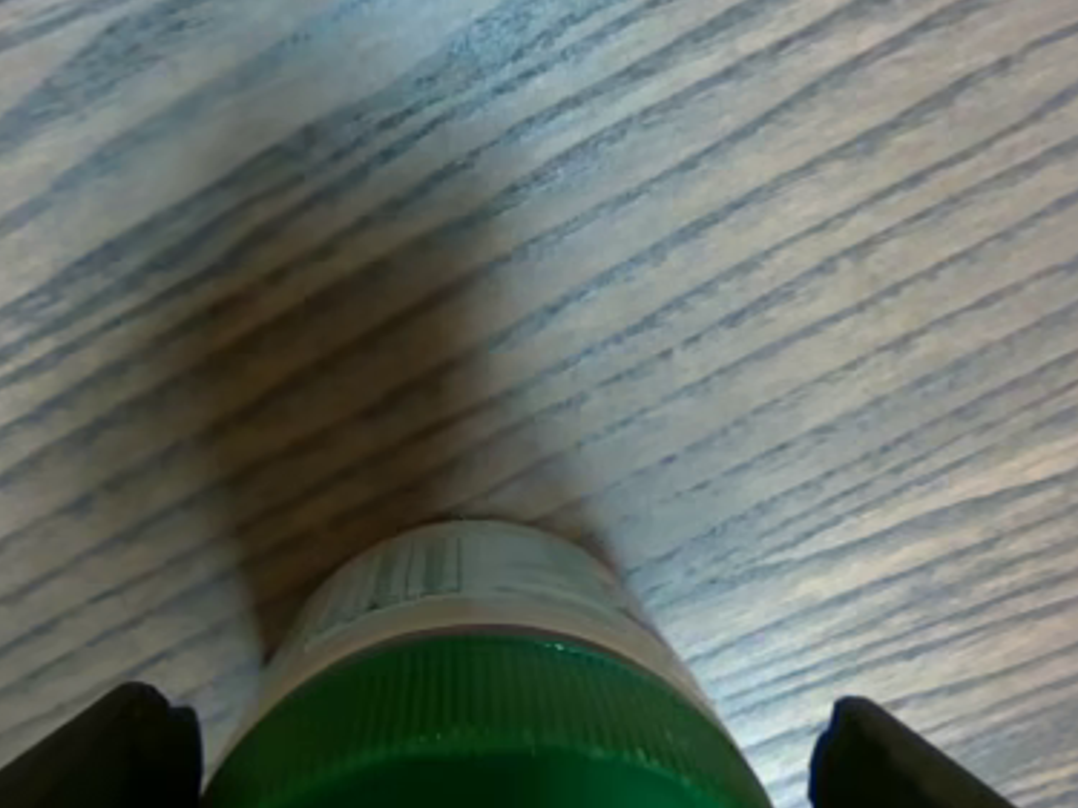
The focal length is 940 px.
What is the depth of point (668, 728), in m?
0.09
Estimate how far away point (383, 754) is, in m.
0.08
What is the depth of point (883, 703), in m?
0.18
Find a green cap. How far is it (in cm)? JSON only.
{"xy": [484, 783], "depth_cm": 7.7}
